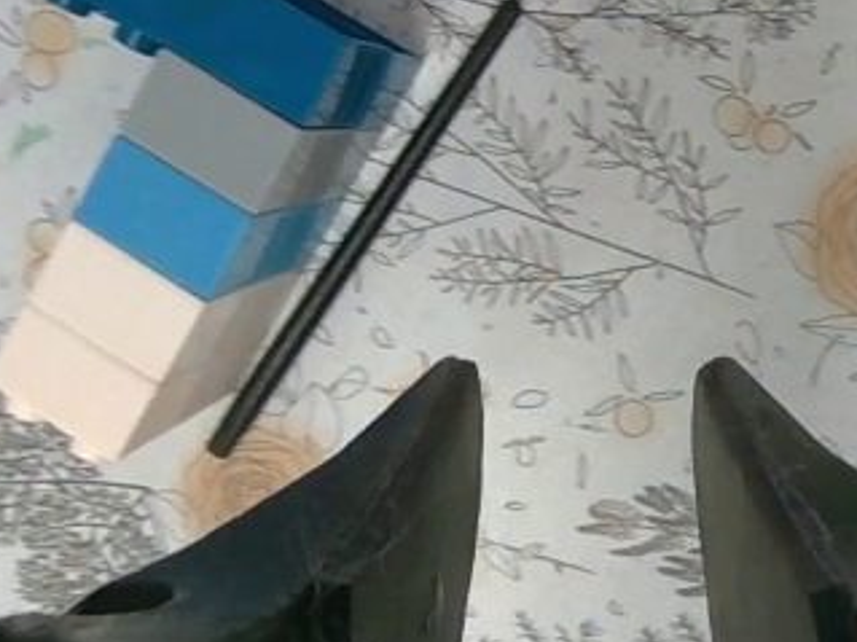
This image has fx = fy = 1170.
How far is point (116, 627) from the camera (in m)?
0.065
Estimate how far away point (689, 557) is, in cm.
28.7
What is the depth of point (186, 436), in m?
0.294
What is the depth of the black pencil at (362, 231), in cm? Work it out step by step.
Physical size ~ 13.3 cm
Endpoints: (215, 452), (516, 1)
Size in the image = sqrt((516 - 215)**2 + (452 - 1)**2) = 542 px
Depth = focal length * physical size / size in the image = 1170 * 13.3 / 542 = 28.7 cm
